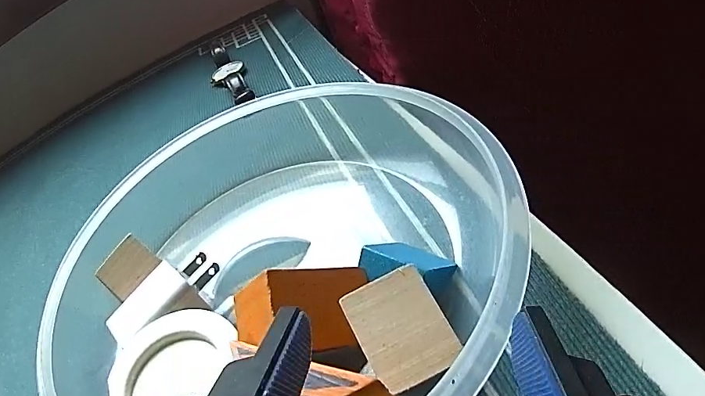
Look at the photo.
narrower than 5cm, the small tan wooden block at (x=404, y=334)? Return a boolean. True
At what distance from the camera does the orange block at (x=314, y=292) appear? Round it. 17cm
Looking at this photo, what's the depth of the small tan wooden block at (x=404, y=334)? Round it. 16cm
